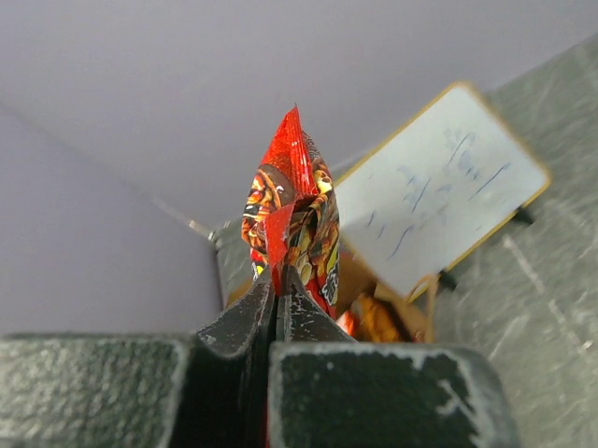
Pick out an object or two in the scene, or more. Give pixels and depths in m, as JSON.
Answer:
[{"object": "red snack packet", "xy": [291, 210], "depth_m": 0.137}]

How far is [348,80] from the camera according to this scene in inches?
23.91

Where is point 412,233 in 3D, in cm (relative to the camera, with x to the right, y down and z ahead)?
(17.3, 1.1, 55.2)

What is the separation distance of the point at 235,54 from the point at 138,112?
0.18 m

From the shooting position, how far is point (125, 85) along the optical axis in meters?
0.53

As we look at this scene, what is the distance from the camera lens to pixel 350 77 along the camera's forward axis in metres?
0.60

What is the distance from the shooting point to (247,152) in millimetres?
685

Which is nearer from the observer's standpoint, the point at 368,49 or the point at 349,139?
the point at 368,49

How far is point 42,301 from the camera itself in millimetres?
426

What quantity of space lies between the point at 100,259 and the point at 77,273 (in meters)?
0.05

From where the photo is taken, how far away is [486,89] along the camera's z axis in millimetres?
684

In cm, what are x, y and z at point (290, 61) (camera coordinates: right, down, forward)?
(-1.2, -25.3, 55.6)

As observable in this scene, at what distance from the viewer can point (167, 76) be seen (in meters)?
0.53

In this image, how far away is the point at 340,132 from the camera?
0.69 meters

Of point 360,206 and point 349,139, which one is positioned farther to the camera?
point 349,139

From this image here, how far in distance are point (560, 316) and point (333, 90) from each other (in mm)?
474

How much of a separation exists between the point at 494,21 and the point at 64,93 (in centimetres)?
66.4

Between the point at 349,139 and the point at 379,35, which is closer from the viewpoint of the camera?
the point at 379,35
